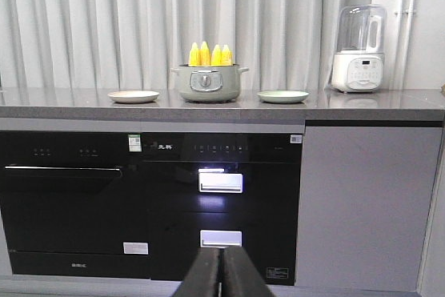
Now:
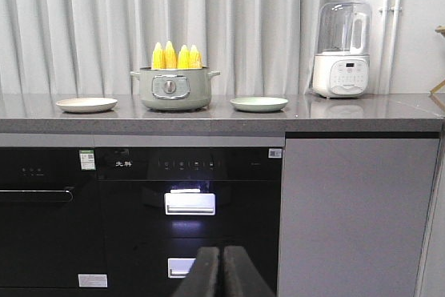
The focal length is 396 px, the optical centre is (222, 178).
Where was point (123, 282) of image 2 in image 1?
[161, 251]
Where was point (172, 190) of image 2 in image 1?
[204, 170]
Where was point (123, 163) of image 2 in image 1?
[165, 146]
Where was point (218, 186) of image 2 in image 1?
[246, 167]
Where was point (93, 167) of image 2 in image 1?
[139, 149]
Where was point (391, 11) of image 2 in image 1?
[406, 13]
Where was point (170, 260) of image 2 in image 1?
[202, 232]
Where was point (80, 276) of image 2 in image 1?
[125, 244]
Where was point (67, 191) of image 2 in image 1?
[118, 169]
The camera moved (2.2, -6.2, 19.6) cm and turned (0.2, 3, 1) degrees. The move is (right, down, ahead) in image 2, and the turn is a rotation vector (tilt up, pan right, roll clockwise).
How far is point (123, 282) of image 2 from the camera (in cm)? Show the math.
Same point in image 1: (161, 251)
Lens distortion: small
Corrected for the turn = (161, 251) rotated by (-0.2, -3, -1) degrees = (141, 254)
Shift in y = 254 − 282 = -28 px
Pixels from centre = 254 − 178 = 76 px
Depth = (focal length × move down − pixels from centre × move ahead) / shift = (396 × (-6.2) − 76 × 19.6) / (-28) = (-2455.2 − 1489.6) / (-28) = -3944.8 / (-28) = 140.9 cm
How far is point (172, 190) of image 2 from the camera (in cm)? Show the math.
Same point in image 1: (204, 170)
Lens distortion: small
Corrected for the turn = (204, 170) rotated by (-0.2, -3, -1) degrees = (183, 172)
Shift in y = 172 − 190 = -18 px
Pixels from centre = 172 − 178 = -6 px
Depth = (focal length × move down − pixels from centre × move ahead) / shift = (396 × (-6.2) − (-6) × 19.6) / (-18) = (-2455.2 − (-117.6)) / (-18) = -2337.6 / (-18) = 129.9 cm
